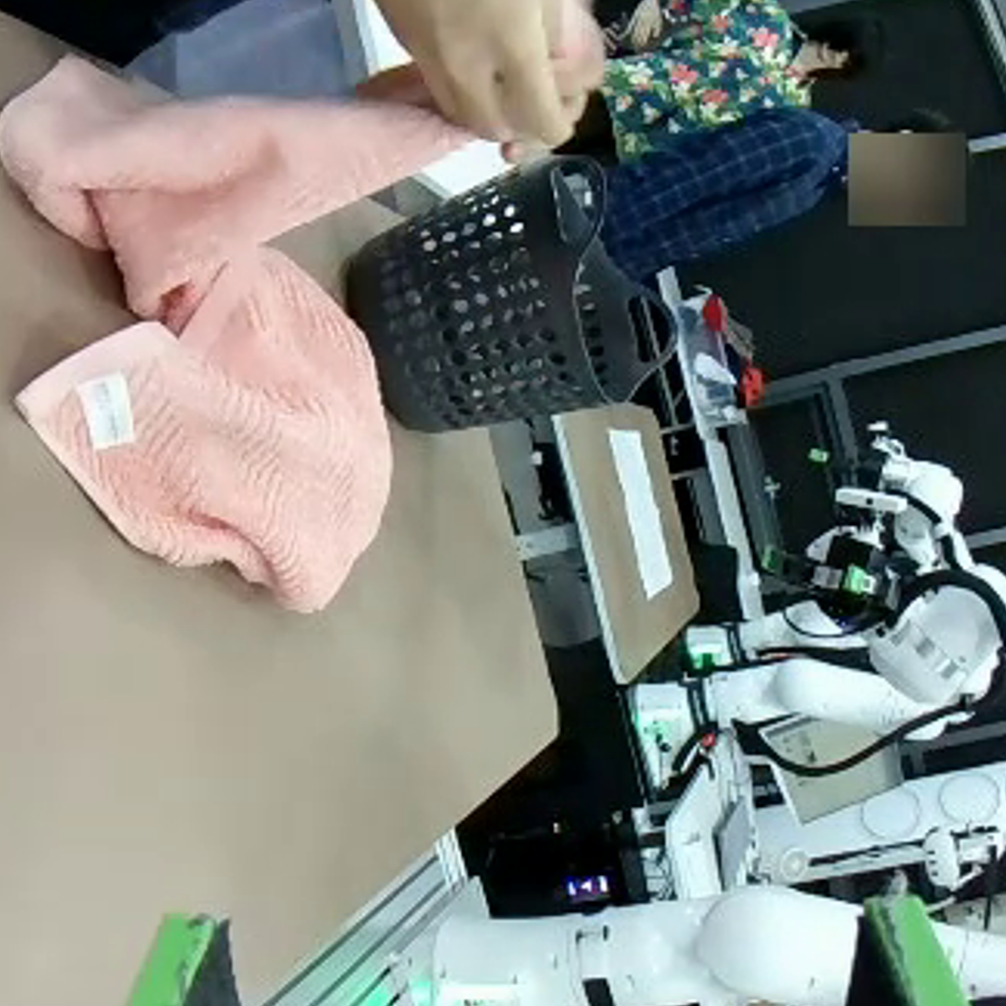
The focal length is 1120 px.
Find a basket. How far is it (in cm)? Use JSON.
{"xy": [496, 311], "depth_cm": 91.1}
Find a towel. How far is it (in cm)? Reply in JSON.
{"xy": [221, 425], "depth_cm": 61.4}
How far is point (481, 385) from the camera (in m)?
0.964
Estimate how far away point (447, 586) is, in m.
1.042
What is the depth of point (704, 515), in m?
4.373
